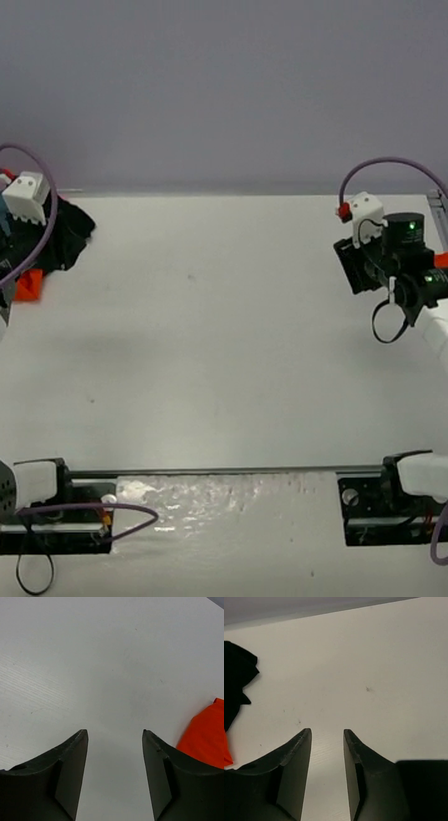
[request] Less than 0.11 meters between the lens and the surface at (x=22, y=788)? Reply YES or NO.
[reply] YES.
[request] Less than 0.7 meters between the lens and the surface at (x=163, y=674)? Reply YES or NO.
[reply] YES.
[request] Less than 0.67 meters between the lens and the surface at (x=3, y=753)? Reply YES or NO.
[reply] YES.
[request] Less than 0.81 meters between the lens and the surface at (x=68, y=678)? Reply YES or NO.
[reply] YES.
